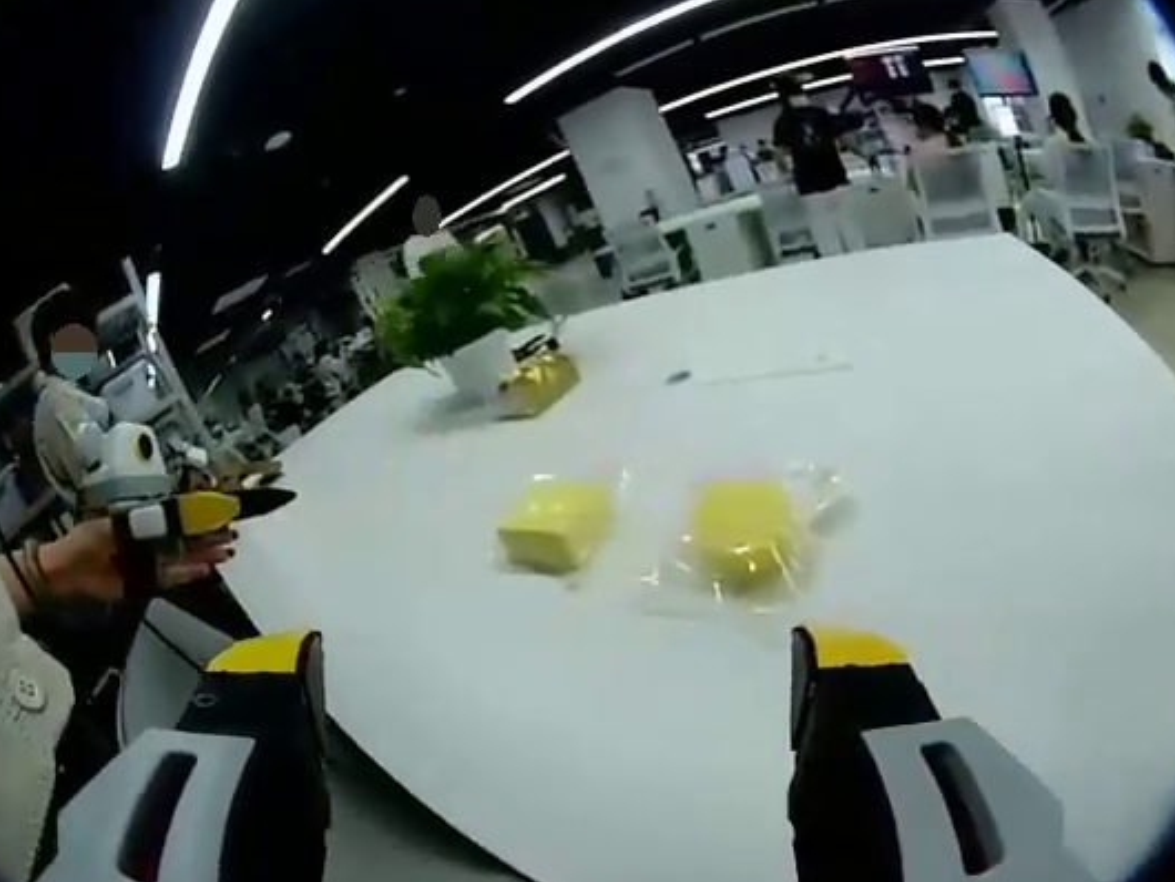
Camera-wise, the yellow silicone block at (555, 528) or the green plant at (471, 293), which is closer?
the yellow silicone block
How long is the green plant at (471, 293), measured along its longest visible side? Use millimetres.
372 mm
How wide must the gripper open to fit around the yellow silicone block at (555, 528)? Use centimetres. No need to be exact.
10 cm
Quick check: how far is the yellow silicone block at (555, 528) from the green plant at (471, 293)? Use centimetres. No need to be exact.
63 cm
